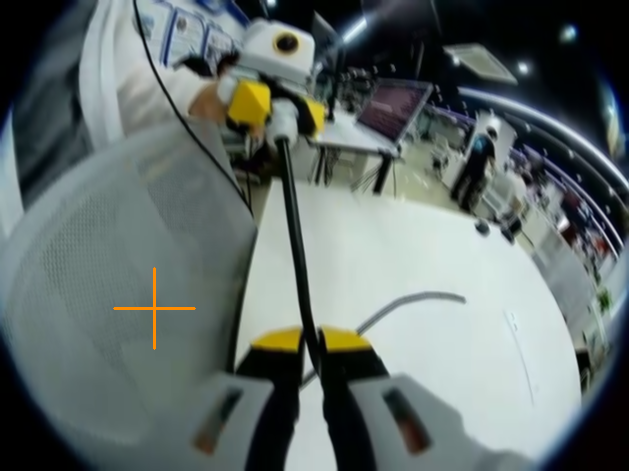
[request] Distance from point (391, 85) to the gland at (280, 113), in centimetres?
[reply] About 74.3 centimetres.
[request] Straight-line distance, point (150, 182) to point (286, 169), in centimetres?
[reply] About 18.3 centimetres.
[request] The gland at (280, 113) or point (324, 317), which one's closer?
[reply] The gland at (280, 113).
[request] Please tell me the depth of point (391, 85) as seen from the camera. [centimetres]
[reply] About 57.8 centimetres.
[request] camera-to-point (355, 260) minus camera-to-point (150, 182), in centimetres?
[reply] About 21.1 centimetres.
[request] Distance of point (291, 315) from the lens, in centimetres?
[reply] About 27.3 centimetres.
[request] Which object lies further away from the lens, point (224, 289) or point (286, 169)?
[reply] Point (224, 289).
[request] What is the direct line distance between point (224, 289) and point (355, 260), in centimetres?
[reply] About 23.6 centimetres.
